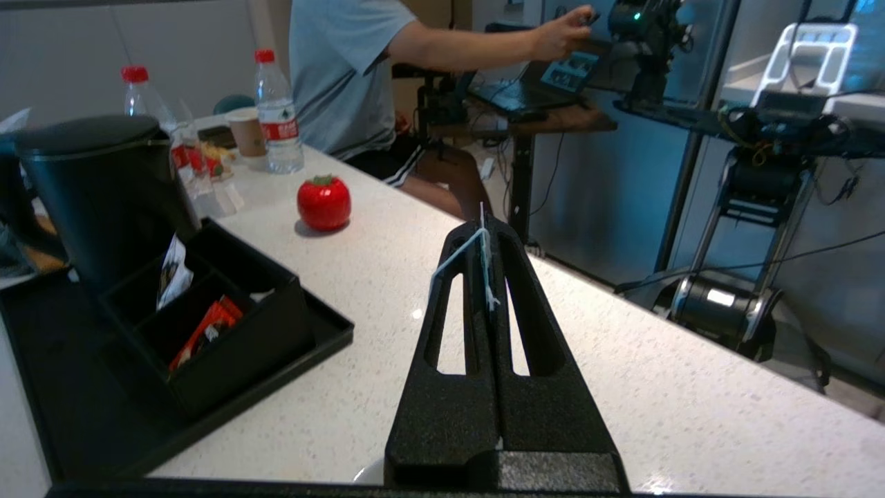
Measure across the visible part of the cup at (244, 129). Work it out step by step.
Actual size ≈ 9.5 cm
Edge pixels: (240, 108), (251, 156)
Size in the image = sqrt((251 - 240)^2 + (156 - 108)^2) = 49 px
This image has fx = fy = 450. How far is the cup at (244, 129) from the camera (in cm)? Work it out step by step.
Depth = focal length * actual size / size in the image = 450 * 9.5 / 49 = 87.2 cm
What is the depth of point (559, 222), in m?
1.898
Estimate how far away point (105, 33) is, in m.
1.702
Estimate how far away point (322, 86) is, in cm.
126.0
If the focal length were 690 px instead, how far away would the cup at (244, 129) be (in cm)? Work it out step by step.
Depth = focal length * actual size / size in the image = 690 * 9.5 / 49 = 133.8 cm
